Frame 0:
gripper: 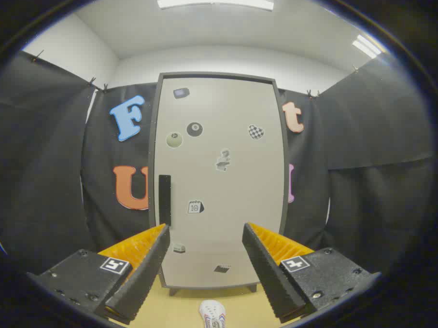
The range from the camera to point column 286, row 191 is 398 mm.
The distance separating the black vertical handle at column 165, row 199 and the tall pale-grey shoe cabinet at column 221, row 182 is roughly 147 mm.
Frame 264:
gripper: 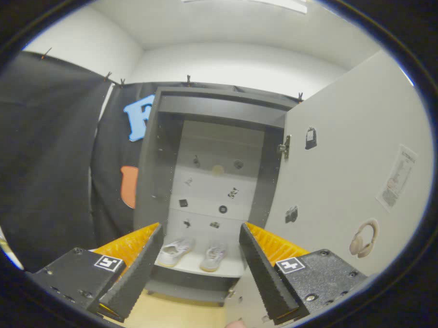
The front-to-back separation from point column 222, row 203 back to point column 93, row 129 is 185 mm.
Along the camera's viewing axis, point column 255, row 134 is 658 mm out.
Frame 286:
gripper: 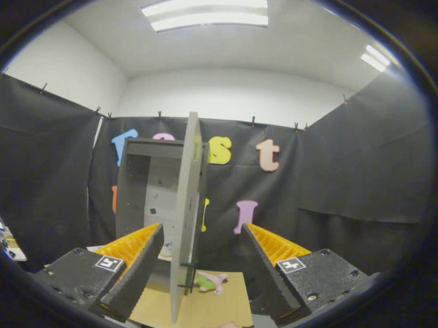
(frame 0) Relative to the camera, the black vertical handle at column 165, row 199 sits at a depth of 358 mm.
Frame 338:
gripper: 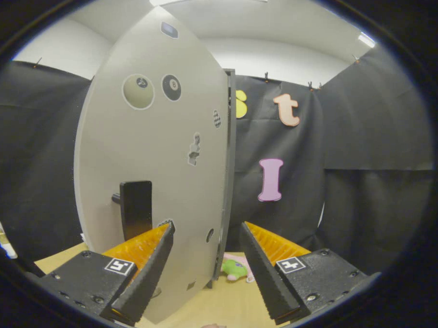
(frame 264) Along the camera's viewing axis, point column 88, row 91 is 708 mm out.
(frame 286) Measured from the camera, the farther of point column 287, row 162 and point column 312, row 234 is point column 287, row 162.
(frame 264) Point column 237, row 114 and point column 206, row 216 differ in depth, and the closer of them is point column 237, row 114.
